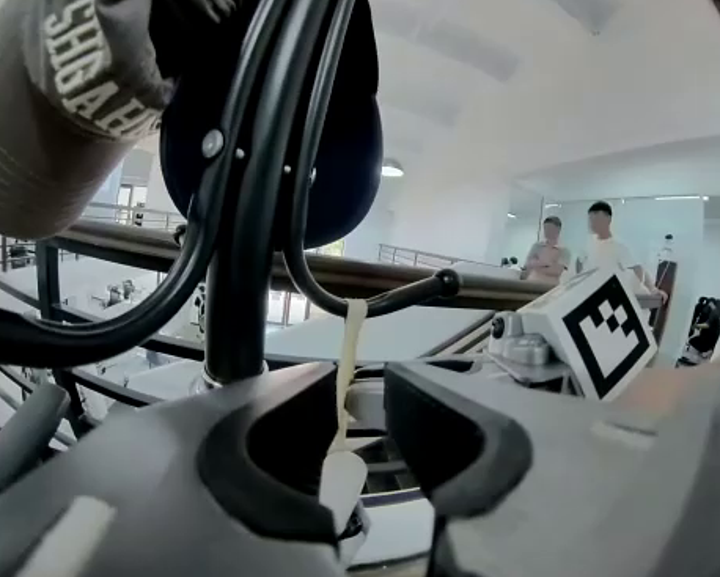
farther from camera (point (264, 153) vs the low hook located at (407, 296)): low hook located at (407, 296)
pixel of the tape measure: No tape measure in view
can see the black coat rack pole: Yes
point (558, 150) camera depth (millimeters): 1907
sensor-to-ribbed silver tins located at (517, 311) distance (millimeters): Can't see any ribbed silver tins
dark cap (x, y): (343, 132)
